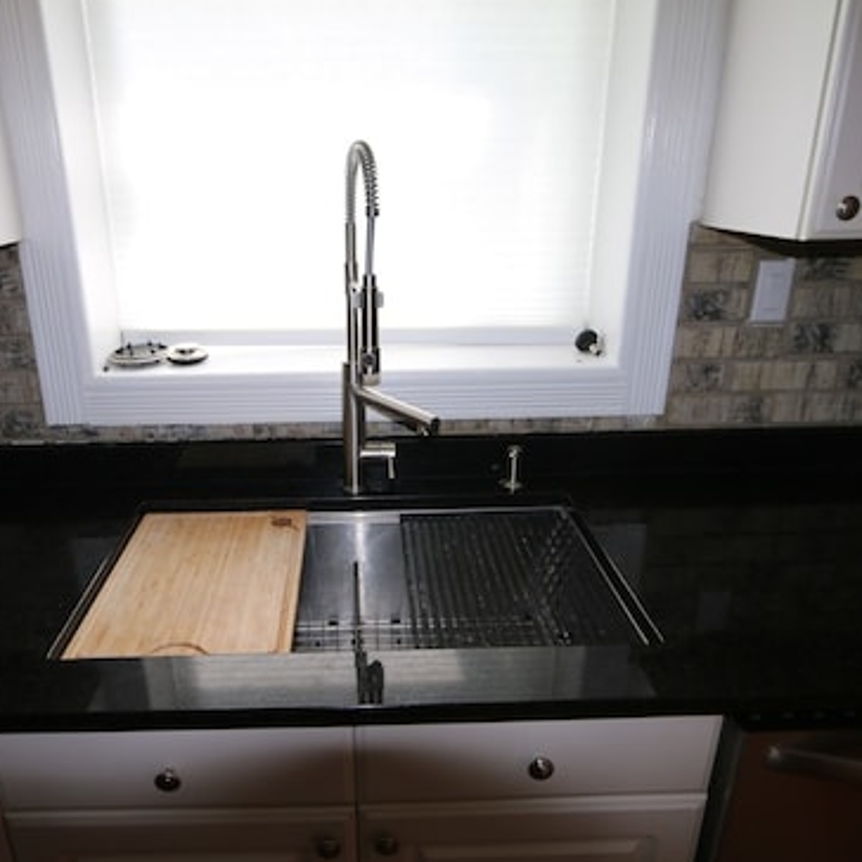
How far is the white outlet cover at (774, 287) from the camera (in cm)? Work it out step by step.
Edges: (776, 259), (767, 323)
Actual size ≈ 13.0 cm
Apparent size = √((776 − 767)² + (323 − 259)²) = 65 px
Focal length ≈ 670 px
Depth = focal length × actual size / apparent size = 670 × 13.0 / 65 = 134.0 cm
